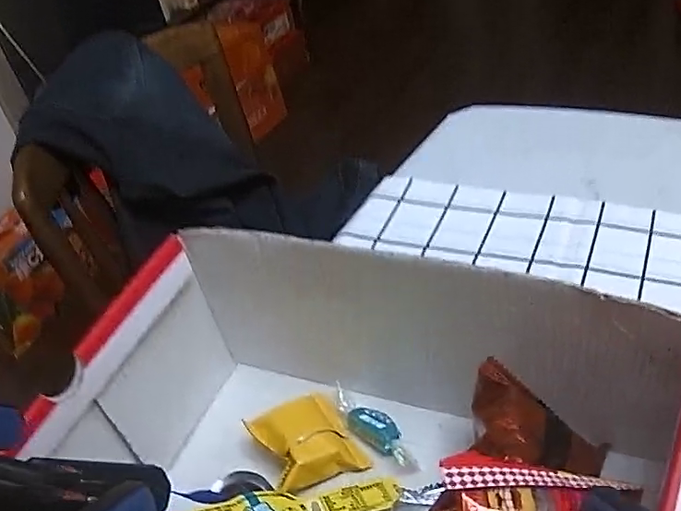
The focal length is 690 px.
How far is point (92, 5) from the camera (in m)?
1.78
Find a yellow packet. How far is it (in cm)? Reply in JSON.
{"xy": [304, 430], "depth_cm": 35.9}
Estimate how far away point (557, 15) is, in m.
2.30
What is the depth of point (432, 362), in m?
0.35
